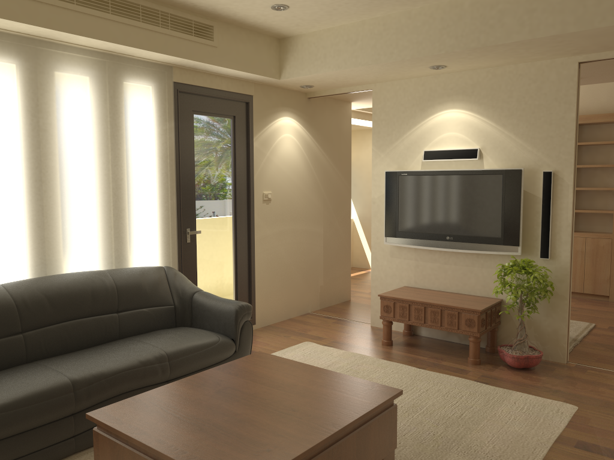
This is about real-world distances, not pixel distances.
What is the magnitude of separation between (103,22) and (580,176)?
20.9ft

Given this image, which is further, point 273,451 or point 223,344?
point 223,344

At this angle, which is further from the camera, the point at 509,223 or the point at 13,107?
the point at 509,223

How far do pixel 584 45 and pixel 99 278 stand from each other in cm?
402

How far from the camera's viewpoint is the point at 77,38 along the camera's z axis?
12.4 feet

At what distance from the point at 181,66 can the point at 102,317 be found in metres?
2.29

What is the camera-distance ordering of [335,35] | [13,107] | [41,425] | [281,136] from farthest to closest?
[281,136] > [335,35] > [13,107] > [41,425]

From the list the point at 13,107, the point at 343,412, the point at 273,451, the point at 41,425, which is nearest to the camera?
the point at 273,451

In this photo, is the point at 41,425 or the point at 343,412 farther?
the point at 41,425

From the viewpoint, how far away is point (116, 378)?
3.23 meters

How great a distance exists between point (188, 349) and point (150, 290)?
27.7 inches

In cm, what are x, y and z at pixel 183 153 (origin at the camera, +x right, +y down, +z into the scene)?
(-113, -70, 487)

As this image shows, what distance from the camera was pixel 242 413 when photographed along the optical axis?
8.27 ft

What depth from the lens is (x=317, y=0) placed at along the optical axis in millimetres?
4199

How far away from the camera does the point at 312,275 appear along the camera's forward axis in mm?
6441

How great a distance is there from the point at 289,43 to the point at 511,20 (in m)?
2.16

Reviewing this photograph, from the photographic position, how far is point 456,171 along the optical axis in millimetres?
4967

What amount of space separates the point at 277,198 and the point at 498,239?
7.75 ft

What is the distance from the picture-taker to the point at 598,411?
3.65m

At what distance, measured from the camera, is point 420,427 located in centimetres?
341

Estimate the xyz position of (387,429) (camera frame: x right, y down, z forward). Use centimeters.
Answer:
(41, 103, 273)

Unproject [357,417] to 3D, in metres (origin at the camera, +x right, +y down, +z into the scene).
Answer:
(0.23, 0.87, 2.47)

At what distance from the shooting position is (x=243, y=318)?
13.4 ft
